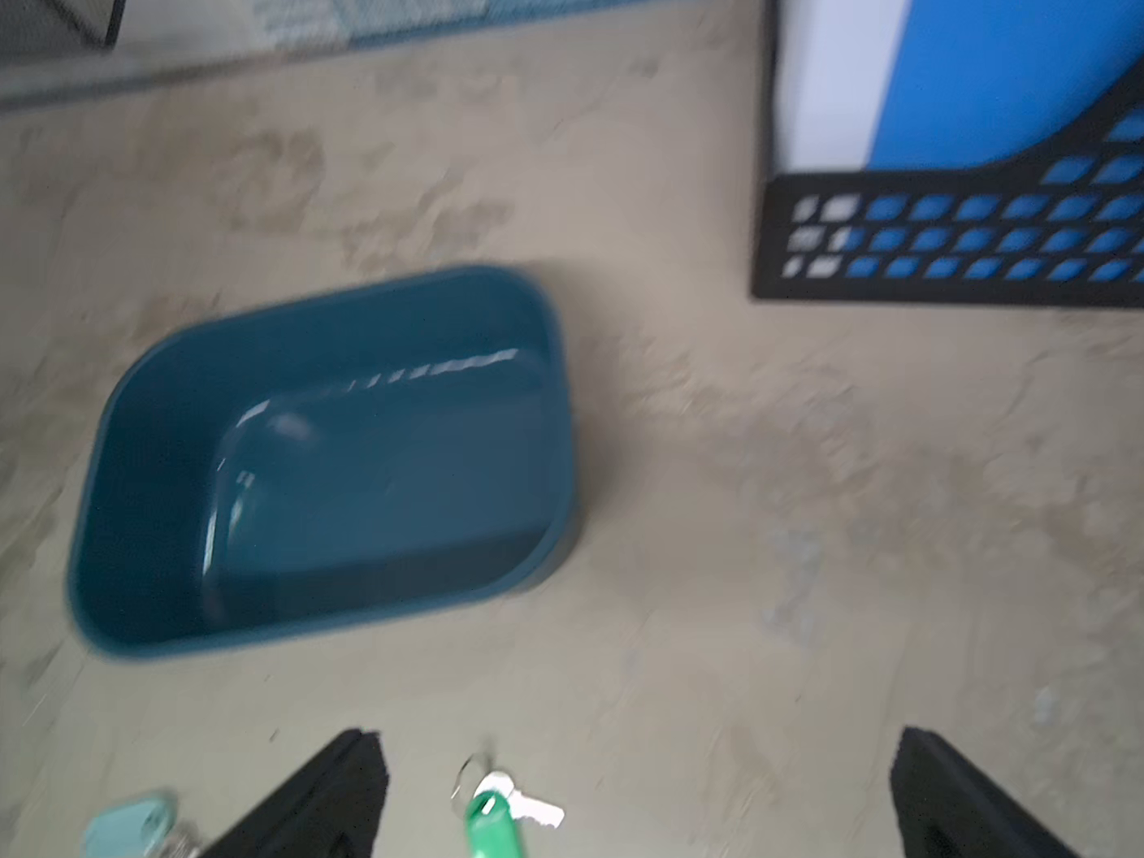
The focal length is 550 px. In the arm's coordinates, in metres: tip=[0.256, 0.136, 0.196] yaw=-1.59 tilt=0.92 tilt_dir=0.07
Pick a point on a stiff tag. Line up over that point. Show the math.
Stiff tag: at (494, 848)
Going straight down, the gripper lands at: (682, 753)
Gap right in the image ≈ -0.087 m
Gap up in the image ≈ -0.038 m
Image right, in the arm's axes = (cos(yaw), sin(yaw)) = (cos(-1.59), sin(-1.59)) = (-0.019, -1.000)
Image up, in the arm's axes = (-sin(yaw), cos(yaw)) = (1.000, -0.019)
Move = gap right · image right + gap up · image up = -0.087 · (-0.019, -1.000) + (-0.038) · (1.000, -0.019) = (-0.036, 0.088) m
New position = tip + move = (0.256, 0.136) + (-0.036, 0.088) = (0.220, 0.224) m
Distance to move = √((-0.036)² + 0.088²) = 0.095 m
Lined up before the move (within 0.02 m)? 0.095 ≥ 0.02, so no
